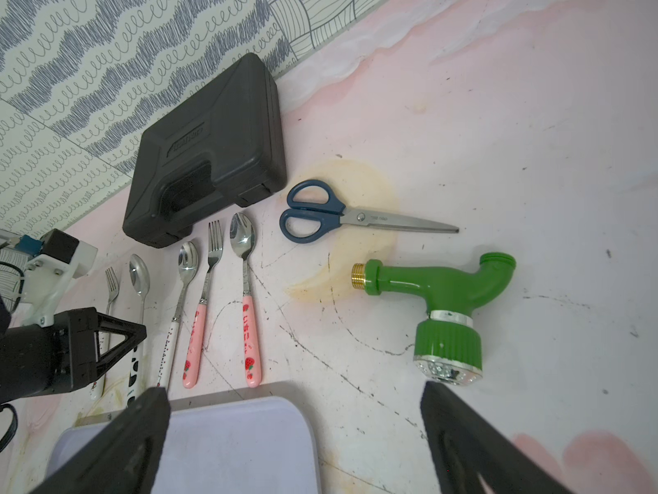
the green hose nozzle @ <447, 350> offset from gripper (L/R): Right: 9.2 cm
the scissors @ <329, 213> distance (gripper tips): 20.4 cm
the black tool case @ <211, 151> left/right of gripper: Left
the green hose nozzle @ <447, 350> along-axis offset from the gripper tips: 5.8 cm
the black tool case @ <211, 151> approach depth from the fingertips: 27.2 cm
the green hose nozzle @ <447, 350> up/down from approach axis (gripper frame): Down: 3.9 cm
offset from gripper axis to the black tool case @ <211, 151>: Left: 9.7 cm / up: 3.2 cm
